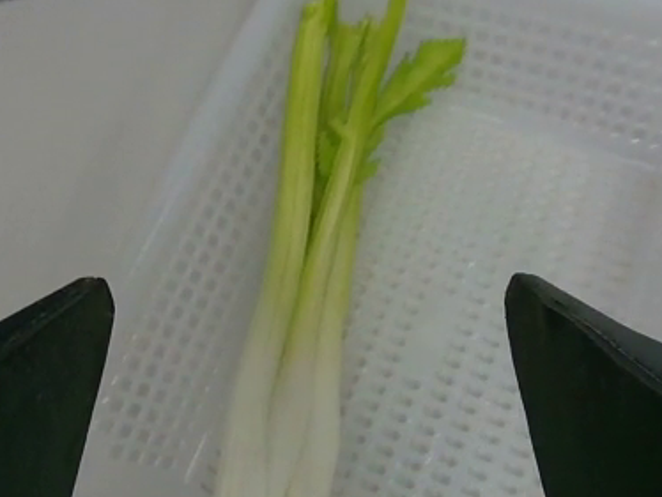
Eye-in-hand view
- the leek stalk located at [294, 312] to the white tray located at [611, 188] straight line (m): 0.19
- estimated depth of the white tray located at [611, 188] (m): 0.39
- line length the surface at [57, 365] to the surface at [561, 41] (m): 0.31
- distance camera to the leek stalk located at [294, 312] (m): 0.36
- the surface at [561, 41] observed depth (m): 0.35
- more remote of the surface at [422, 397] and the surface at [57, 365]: surface at [422, 397]
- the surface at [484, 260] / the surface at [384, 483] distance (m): 0.13
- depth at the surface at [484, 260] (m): 0.39
